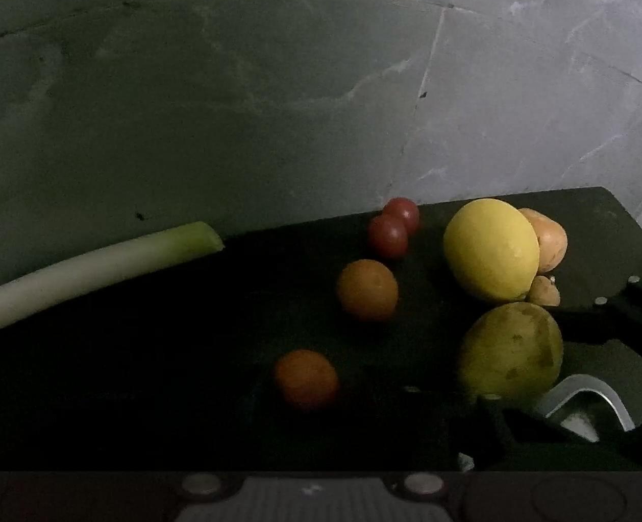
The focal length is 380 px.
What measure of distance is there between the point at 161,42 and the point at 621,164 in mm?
467

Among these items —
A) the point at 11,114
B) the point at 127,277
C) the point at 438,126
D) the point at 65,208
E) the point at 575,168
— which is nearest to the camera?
the point at 11,114

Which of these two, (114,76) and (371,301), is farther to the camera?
(371,301)

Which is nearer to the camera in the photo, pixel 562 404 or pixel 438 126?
pixel 562 404

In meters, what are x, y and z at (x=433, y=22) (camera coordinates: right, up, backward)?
(0.055, 0.117, -0.155)

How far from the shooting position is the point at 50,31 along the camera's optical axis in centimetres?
9.5

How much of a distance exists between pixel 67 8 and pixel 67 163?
7.2 cm

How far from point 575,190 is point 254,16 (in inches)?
13.53

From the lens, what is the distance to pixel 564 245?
0.21 m

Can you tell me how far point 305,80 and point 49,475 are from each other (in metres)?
0.17

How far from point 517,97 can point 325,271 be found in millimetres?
172

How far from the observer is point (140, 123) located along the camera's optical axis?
14.5 cm

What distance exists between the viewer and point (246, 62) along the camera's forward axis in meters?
0.14

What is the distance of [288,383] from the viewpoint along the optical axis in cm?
14.3

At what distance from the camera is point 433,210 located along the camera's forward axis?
25.4 centimetres

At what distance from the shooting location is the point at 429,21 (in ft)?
0.50

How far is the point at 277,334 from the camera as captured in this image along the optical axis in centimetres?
18.0

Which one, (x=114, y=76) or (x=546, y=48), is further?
(x=546, y=48)

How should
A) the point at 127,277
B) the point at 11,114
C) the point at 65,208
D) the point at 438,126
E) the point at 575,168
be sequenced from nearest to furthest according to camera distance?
the point at 11,114 < the point at 65,208 < the point at 127,277 < the point at 438,126 < the point at 575,168

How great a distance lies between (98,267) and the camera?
0.17 meters

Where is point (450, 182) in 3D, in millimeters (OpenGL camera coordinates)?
(91, 56, -256)

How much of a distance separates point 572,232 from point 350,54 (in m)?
0.24

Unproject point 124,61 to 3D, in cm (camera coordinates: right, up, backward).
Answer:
(-7.6, 8.0, -12.1)
